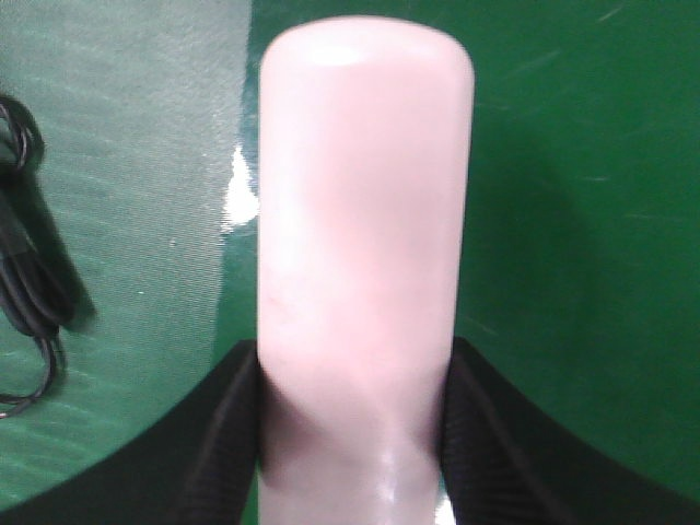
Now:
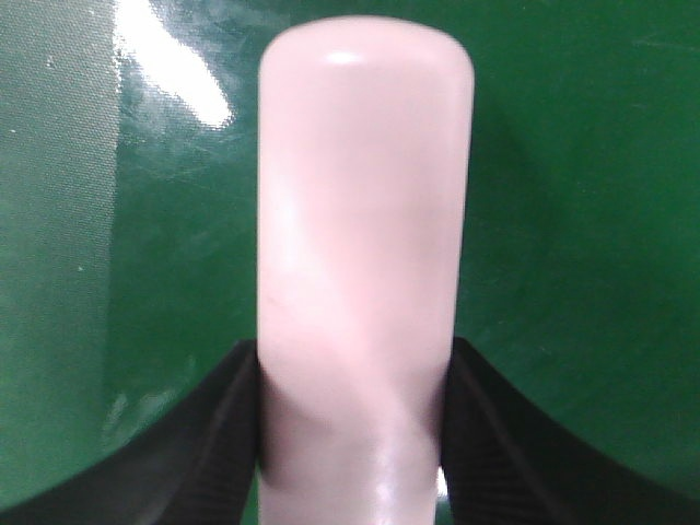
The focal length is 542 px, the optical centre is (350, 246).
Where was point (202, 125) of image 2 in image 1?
hidden
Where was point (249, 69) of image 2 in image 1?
hidden
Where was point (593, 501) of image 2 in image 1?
on the gripper
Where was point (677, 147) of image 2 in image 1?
[675, 294]
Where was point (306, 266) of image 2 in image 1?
moved
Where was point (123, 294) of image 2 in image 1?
hidden
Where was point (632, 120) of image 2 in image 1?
[634, 274]
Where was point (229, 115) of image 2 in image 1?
hidden
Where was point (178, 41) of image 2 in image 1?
hidden
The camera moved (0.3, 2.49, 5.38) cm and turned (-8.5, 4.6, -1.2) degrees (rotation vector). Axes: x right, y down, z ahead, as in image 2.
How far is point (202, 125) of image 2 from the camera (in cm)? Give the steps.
Match in image 1: hidden, so can't triangulate
Estimated depth: about 20.8 cm
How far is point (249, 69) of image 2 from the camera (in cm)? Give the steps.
Match in image 1: hidden, so can't triangulate
Estimated depth: about 20.3 cm
